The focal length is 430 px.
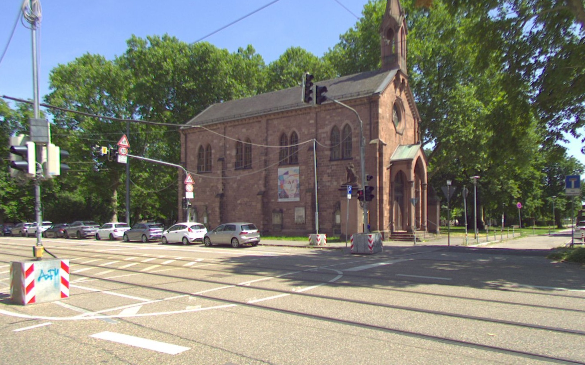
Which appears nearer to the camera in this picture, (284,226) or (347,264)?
(347,264)

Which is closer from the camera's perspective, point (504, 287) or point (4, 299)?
point (4, 299)

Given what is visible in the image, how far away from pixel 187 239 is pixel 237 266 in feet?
48.5

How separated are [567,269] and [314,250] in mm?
12964

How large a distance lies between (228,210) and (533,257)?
2497cm

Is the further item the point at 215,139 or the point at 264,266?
the point at 215,139

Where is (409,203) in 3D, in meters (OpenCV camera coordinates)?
(8.17, 1.40, 29.70)

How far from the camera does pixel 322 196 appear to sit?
30989 millimetres

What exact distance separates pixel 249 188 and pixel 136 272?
2230 centimetres

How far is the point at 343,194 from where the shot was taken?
2692 cm

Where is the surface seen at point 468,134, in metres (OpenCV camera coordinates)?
(14.83, -3.96, 35.96)

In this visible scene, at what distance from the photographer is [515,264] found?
1476 centimetres

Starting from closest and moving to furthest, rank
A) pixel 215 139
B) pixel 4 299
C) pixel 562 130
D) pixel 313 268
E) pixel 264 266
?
pixel 4 299 → pixel 313 268 → pixel 264 266 → pixel 562 130 → pixel 215 139

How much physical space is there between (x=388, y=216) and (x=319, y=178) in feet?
18.1

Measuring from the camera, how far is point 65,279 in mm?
8320

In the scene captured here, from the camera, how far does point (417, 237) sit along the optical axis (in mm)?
29146

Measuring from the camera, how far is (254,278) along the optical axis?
10905 mm

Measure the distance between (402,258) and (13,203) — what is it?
6495 cm

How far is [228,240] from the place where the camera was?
26.0 metres

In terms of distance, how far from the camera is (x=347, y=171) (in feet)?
89.0

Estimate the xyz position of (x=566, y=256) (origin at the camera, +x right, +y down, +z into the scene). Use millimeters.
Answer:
(9993, 2605, 15154)

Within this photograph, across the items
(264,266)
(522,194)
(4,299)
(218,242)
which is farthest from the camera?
(522,194)

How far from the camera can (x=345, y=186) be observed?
88.1 feet
